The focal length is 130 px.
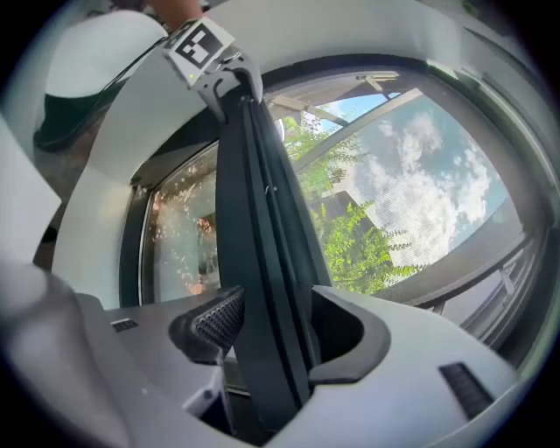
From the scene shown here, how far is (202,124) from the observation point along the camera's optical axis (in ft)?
1.168

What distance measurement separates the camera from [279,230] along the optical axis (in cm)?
14.8

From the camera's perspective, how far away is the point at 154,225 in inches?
19.93

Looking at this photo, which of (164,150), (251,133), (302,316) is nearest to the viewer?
(302,316)

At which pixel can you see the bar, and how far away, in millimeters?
[262,219], 154 millimeters

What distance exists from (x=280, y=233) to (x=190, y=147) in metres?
0.525

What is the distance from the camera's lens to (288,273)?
0.427ft

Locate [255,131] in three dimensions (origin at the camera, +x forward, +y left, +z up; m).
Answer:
(0.222, 0.042, 0.170)

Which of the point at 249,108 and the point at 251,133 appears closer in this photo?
the point at 251,133

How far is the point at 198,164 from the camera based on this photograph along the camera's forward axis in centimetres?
48.3

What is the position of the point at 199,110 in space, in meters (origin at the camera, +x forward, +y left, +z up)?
(0.312, 0.247, 0.352)

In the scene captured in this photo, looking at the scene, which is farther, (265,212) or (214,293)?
(265,212)

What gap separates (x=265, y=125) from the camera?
8.80 inches

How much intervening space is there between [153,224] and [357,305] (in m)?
0.777

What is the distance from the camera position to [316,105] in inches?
14.44

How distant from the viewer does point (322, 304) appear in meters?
0.090

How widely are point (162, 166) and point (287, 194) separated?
614 mm
